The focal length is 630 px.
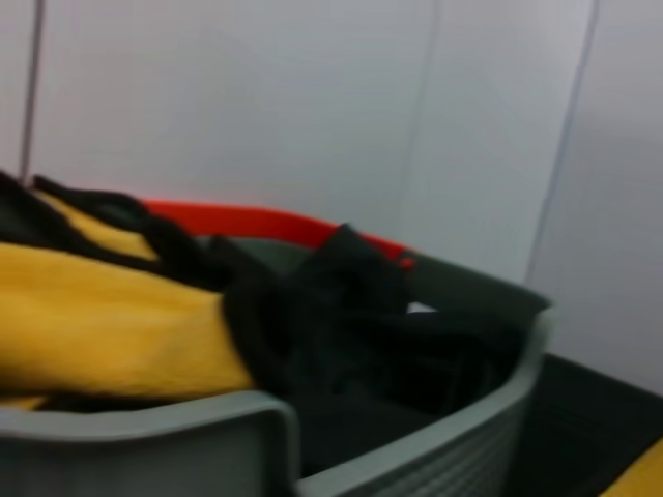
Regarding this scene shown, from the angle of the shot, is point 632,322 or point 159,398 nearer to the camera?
point 159,398

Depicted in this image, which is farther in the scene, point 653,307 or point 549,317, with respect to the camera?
point 653,307

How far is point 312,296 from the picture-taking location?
0.382 meters

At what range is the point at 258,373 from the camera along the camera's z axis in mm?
171

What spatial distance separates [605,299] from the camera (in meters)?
0.875

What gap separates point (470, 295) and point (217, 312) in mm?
275

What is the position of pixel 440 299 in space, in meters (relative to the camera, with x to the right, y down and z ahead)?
(0.080, 0.034, 0.436)

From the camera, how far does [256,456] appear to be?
0.173 meters

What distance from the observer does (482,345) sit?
34.5 cm

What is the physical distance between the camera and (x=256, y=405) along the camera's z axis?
0.535 feet

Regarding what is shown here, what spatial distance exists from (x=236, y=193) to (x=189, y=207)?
4.7 centimetres

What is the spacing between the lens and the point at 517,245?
0.867m

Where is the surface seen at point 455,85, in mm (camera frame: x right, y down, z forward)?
(136, -173, 662)

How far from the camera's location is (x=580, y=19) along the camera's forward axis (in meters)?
0.820

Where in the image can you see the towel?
[638,476]

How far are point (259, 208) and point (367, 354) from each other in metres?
0.187

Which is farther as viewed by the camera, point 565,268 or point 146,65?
point 565,268

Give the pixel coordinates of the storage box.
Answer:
(456, 436)

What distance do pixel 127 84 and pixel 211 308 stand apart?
0.869ft
